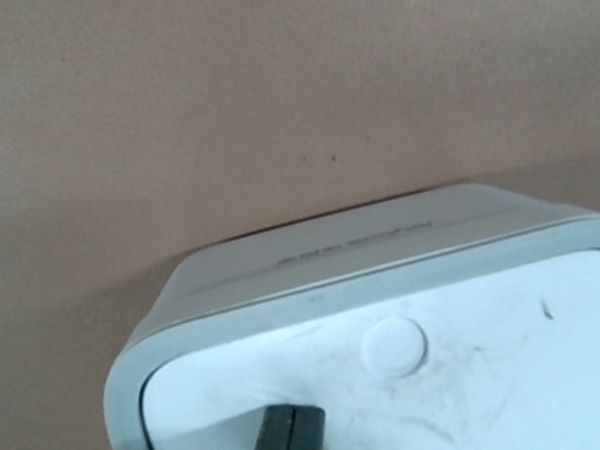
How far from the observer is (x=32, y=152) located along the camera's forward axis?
0.253 metres

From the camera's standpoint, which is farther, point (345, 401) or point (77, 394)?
point (77, 394)

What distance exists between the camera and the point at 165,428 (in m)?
0.151

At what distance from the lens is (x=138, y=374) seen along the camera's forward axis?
14.5 cm

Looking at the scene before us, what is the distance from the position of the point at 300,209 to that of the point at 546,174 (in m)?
0.109

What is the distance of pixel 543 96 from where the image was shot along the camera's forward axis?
26.1 centimetres

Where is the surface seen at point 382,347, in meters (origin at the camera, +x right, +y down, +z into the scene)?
(0.020, 0.030, 0.151)

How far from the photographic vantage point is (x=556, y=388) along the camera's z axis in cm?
15.3

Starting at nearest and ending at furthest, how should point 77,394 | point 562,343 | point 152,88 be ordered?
1. point 562,343
2. point 152,88
3. point 77,394

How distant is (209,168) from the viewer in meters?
0.258

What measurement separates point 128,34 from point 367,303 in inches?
6.27

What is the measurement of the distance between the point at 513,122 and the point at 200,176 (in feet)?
0.442

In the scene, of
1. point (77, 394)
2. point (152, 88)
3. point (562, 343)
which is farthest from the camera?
point (77, 394)

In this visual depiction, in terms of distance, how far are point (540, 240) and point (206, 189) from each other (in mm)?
150

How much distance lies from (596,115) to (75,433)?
269 mm

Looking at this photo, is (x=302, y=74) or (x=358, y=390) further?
(x=302, y=74)

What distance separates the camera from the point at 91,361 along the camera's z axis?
0.890 ft

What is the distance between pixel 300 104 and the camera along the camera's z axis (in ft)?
0.837

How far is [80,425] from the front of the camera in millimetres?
277

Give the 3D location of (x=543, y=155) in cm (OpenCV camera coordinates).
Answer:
(10.7, -3.0, 26.6)

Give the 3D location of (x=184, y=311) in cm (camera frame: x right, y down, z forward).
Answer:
(-2.9, 2.2, 15.8)

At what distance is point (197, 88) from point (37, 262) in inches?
3.86

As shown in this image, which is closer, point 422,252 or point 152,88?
point 422,252
